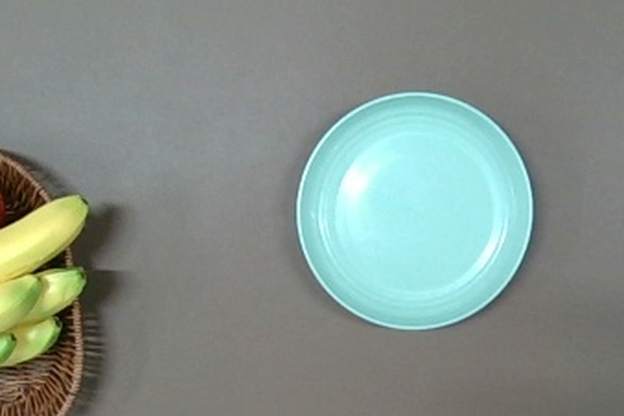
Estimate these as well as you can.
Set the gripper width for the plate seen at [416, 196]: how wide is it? Somewhere near 19.9 cm.
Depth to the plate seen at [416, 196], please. Its depth is about 62.0 cm.
